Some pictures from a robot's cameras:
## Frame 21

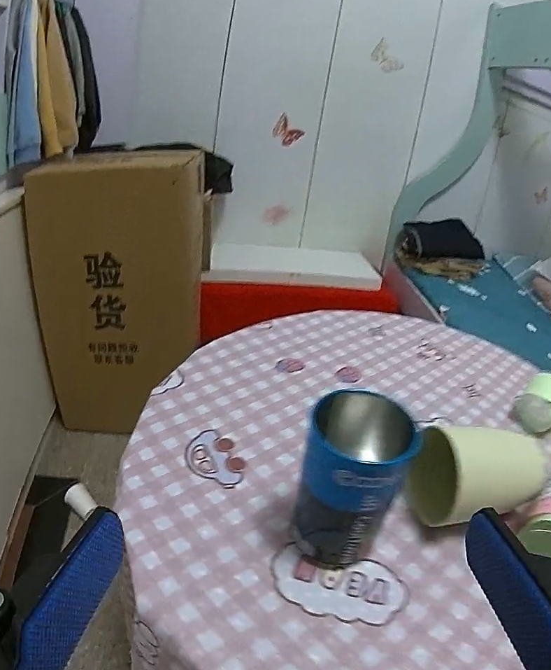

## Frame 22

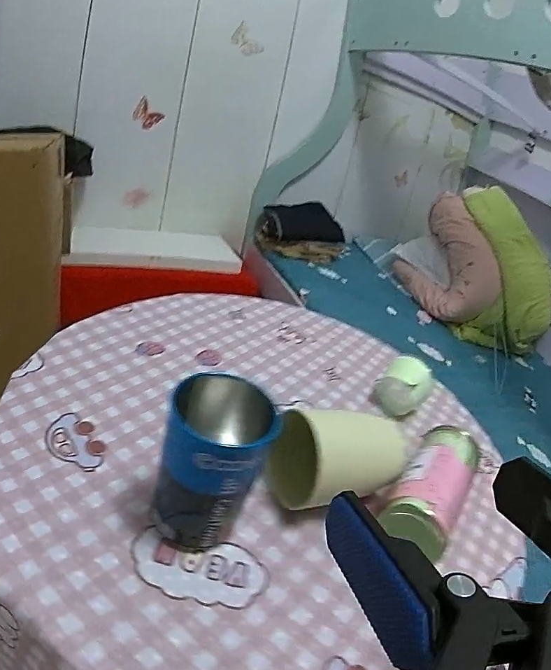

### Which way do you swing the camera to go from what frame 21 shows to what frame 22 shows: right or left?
Right.

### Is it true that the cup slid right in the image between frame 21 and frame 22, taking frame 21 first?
No.

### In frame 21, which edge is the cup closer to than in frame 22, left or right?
Right.

